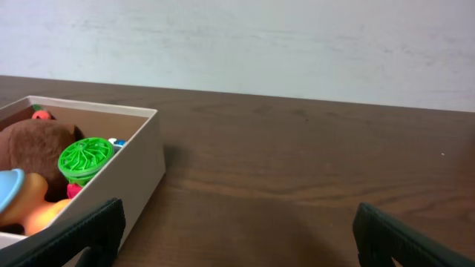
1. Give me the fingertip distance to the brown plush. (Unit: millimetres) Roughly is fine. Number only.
274
